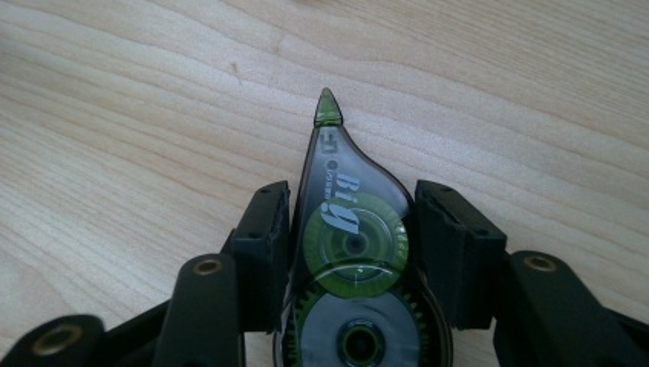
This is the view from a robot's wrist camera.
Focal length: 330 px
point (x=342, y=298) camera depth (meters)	0.08
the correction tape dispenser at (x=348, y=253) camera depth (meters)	0.08
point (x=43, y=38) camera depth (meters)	0.13
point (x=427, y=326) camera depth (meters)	0.08
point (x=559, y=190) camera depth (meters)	0.11
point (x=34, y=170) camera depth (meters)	0.12
